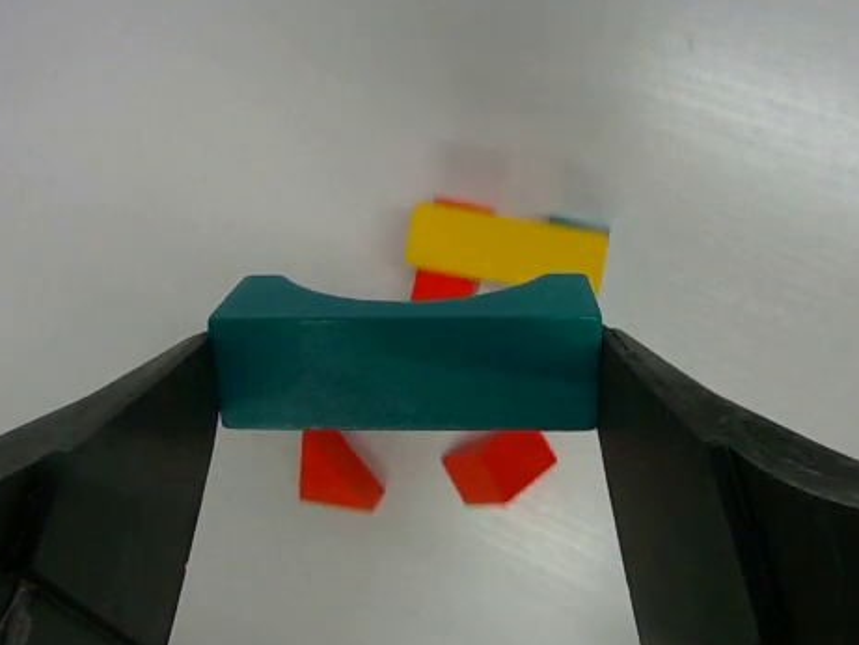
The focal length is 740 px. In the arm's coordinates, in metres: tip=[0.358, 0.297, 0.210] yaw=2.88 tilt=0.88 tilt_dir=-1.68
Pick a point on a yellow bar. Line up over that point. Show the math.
Yellow bar: pixel (464, 243)
Going straight down, the gripper lands at: (408, 348)
Error right in the image ≈ -0.008 m, ignoring height (the point only appears right of the landing spot because of the viewpoint)
Error up in the image ≈ 0.023 m
Image right, in the arm's axes = (cos(yaw), sin(yaw)) = (cos(2.88), sin(2.88)) = (-0.966, 0.259)
Image up, in the arm's axes = (-sin(yaw), cos(yaw)) = (-0.259, -0.966)
Move = error right × image right + error up × image up = -0.008 × (-0.966, 0.259) + 0.023 × (-0.259, -0.966) = (0.002, -0.024) m
New position = tip + move = (0.358, 0.297) + (0.002, -0.024) = (0.360, 0.273) m
Length of the move = √(0.002² + (-0.024)²) = 0.024 m
Lined up already (within 0.02 m)? 0.024 ≥ 0.02, so no
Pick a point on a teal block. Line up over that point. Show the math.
Teal block: pixel (498, 360)
Going straight down, the gripper lands at: (408, 348)
Error right in the image ≈ 0.018 m
Error up in the image ≈ -0.002 m
Image right, in the arm's axes = (cos(yaw), sin(yaw)) = (cos(2.88), sin(2.88)) = (-0.966, 0.259)
Image up, in the arm's axes = (-sin(yaw), cos(yaw)) = (-0.259, -0.966)
Move = error right × image right + error up × image up = 0.018 × (-0.966, 0.259) + (-0.002) × (-0.259, -0.966) = (-0.017, 0.007) m
New position = tip + move = (0.358, 0.297) + (-0.017, 0.007) = (0.341, 0.304) m
Length of the move = √((-0.017)² + 0.007²) = 0.018 m
Lined up already (within 0.02 m)? 0.018 < 0.02, so yes
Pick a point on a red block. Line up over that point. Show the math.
Red block: pixel (494, 466)
Going straight down, the gripper lands at: (408, 348)
Error right in the image ≈ -0.002 m
Error up in the image ≈ -0.072 m
Image right, in the arm's axes = (cos(yaw), sin(yaw)) = (cos(2.88), sin(2.88)) = (-0.966, 0.259)
Image up, in the arm's axes = (-sin(yaw), cos(yaw)) = (-0.259, -0.966)
Move = error right × image right + error up × image up = -0.002 × (-0.966, 0.259) + (-0.072) × (-0.259, -0.966) = (0.021, 0.069) m
New position = tip + move = (0.358, 0.297) + (0.021, 0.069) = (0.379, 0.366) m
Length of the move = √(0.021² + 0.069²) = 0.072 m
Lined up already (within 0.02 m)? 0.072 ≥ 0.02, so no
